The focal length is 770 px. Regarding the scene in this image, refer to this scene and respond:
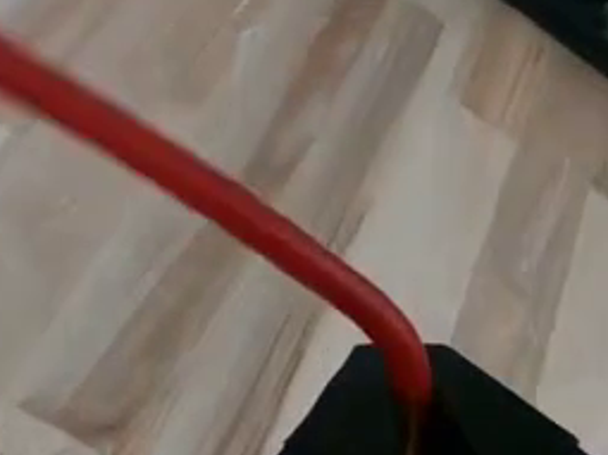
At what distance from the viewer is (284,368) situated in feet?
0.89

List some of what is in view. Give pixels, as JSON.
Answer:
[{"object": "wire", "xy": [392, 344]}, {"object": "red cord", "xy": [94, 125]}]

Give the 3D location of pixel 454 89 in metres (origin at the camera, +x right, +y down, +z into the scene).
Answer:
(0.071, -0.065, 0.365)

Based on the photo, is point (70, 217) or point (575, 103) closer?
point (70, 217)

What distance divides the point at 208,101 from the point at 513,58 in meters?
0.17

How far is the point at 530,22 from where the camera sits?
1.343 ft

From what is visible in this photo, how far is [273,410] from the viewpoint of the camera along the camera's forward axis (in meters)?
0.26

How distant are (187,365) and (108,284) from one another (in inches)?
1.48

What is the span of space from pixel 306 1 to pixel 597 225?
17.3cm

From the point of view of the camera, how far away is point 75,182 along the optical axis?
26.8cm

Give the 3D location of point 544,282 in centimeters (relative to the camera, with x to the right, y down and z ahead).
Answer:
(10.6, 2.4, 33.8)

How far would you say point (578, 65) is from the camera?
41.2cm

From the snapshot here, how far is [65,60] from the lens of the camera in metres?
0.29

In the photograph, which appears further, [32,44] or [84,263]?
[32,44]

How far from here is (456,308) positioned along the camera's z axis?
1.026 ft

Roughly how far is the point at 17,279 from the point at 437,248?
0.541ft

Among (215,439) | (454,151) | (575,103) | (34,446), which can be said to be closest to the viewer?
(34,446)

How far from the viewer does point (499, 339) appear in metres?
0.31
